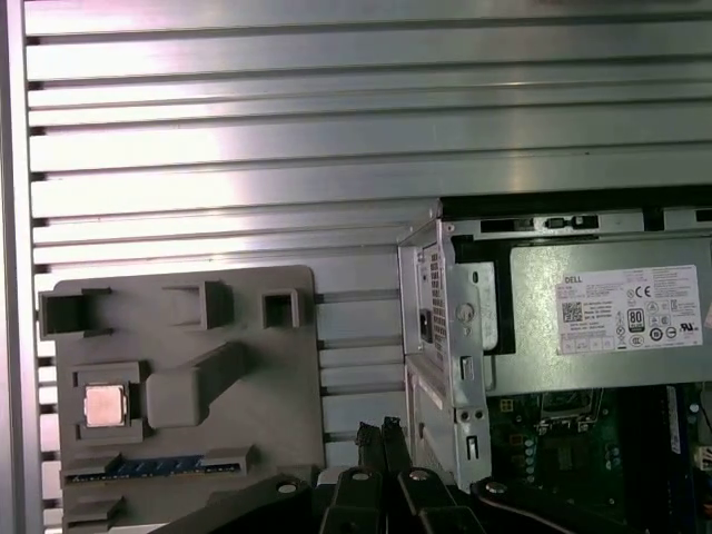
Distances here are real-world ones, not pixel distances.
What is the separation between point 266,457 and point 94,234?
0.242 m

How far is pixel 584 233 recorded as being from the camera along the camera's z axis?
22.1cm

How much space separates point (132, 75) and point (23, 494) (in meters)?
0.371

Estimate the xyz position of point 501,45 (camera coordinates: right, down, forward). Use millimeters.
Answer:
(131, -206, 395)

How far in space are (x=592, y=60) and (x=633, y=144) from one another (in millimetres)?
85

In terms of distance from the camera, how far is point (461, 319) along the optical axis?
21.3 centimetres

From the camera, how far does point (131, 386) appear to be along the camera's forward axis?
0.362 m

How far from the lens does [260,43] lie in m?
0.386

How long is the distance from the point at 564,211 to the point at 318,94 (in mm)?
252

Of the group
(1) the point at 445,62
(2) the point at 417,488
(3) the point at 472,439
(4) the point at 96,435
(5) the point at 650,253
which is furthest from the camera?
(1) the point at 445,62

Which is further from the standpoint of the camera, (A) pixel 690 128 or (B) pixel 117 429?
(A) pixel 690 128

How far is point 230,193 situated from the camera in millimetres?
382

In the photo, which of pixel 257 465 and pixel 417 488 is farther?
pixel 257 465

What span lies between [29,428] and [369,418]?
290 mm

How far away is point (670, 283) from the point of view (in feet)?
0.755

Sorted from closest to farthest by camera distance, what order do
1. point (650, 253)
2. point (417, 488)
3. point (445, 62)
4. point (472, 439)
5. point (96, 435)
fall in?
point (417, 488) → point (472, 439) → point (650, 253) → point (96, 435) → point (445, 62)

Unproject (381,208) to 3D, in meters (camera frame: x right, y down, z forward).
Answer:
(0.022, -0.056, 0.386)

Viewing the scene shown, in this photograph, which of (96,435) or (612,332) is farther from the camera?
(96,435)

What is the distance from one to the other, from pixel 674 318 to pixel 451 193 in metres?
0.203

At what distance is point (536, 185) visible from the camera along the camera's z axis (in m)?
0.392

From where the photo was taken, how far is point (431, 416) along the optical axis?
0.268m

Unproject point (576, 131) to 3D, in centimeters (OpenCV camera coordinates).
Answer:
(20.0, -12.7, 39.5)

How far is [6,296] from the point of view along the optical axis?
0.373 metres
